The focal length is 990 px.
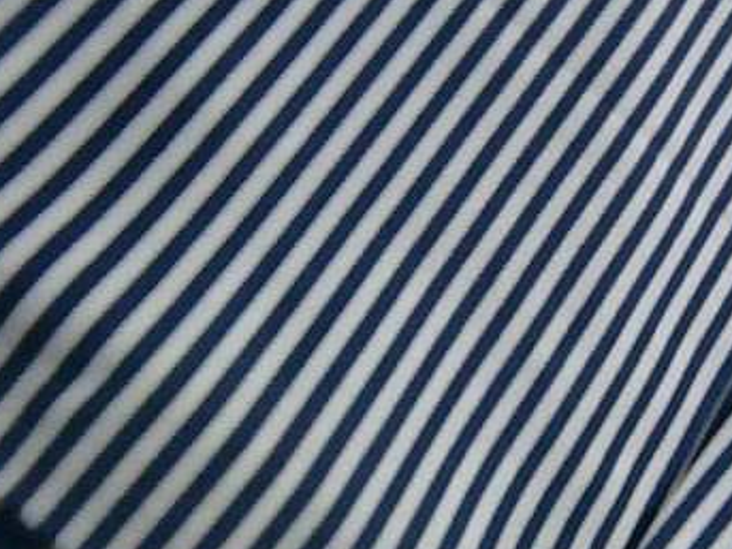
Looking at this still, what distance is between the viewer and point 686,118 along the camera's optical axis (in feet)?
0.630

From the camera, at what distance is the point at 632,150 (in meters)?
0.187

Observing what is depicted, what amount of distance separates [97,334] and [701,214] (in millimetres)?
114

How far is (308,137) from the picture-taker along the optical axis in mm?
169

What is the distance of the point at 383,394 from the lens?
16.2 cm

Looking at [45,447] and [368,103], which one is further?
[368,103]

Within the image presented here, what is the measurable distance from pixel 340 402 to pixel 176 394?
26mm

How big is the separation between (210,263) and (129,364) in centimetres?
2.1

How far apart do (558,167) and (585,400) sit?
0.141 ft

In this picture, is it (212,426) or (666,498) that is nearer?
(212,426)

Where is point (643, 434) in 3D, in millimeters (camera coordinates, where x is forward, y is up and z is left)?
(176, -29, -51)

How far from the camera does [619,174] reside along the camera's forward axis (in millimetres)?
185

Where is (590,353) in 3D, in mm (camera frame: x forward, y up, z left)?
(175, -14, -40)

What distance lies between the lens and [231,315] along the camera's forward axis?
0.158 metres

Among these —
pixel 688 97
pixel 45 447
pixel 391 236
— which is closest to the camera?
pixel 45 447

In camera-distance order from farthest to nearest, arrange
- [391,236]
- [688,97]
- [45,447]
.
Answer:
1. [688,97]
2. [391,236]
3. [45,447]

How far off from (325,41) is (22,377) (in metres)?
0.074

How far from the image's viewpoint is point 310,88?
0.171m

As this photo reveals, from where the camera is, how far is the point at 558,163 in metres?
0.181

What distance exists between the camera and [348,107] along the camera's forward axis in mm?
172

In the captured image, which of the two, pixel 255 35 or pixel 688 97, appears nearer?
pixel 255 35

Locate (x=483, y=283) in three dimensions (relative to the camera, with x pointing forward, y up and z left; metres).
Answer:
(0.172, -0.001, -0.021)

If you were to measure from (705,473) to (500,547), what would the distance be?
43mm
